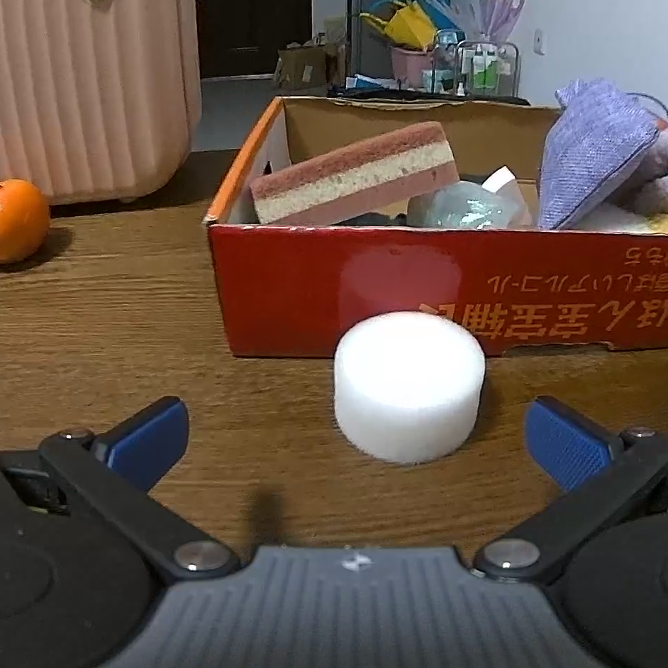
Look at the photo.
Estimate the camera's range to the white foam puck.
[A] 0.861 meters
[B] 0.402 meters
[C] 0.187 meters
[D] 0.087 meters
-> C
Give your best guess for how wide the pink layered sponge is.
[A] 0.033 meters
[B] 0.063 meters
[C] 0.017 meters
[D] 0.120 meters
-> A
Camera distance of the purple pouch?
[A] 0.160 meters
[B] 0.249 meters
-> B
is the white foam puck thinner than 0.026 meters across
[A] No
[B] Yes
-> A
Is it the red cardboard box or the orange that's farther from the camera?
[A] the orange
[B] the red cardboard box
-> A
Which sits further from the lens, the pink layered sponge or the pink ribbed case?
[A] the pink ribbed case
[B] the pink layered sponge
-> A
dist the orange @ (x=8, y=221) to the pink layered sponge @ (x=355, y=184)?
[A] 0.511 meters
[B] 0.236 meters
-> B
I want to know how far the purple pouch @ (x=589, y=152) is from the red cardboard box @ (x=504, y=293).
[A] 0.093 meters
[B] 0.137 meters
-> A
